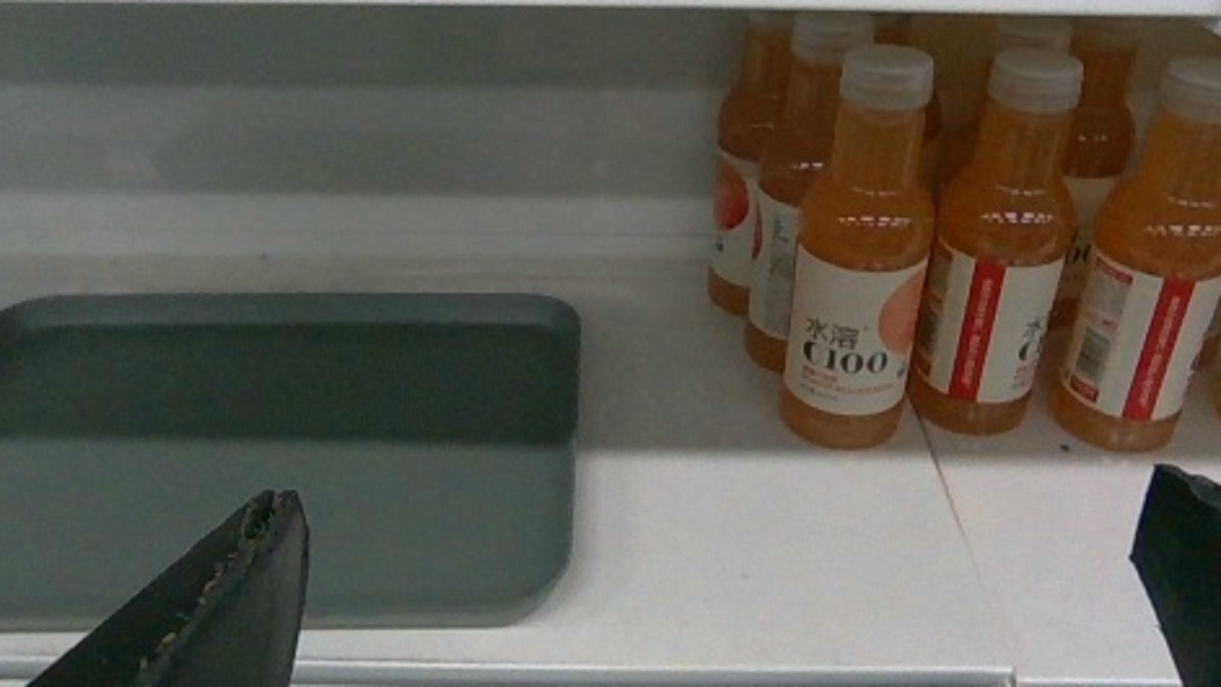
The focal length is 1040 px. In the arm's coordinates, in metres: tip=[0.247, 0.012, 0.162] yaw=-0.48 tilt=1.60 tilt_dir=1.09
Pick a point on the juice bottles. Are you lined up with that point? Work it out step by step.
Juice bottles: at (1022, 250)
Spot straight below the gripper: below the image
Error right in the image ≈ 0.173 m
Error up in the image ≈ 0.359 m
Image right, in the arm's axes = (cos(yaw), sin(yaw)) = (cos(-0.48), sin(-0.48)) = (0.887, -0.462)
Image up, in the arm's axes = (-sin(yaw), cos(yaw)) = (0.462, 0.887)
Move = error right * image right + error up * image up = 0.173 * (0.887, -0.462) + 0.359 * (0.462, 0.887) = (0.319, 0.239) m
New position = tip + move = (0.247, 0.012) + (0.319, 0.239) = (0.566, 0.251) m
Distance to move = sqrt(0.319^2 + 0.239^2) = 0.399 m
Lined up (within 0.02 m)? 0.399 >= 0.02, so no
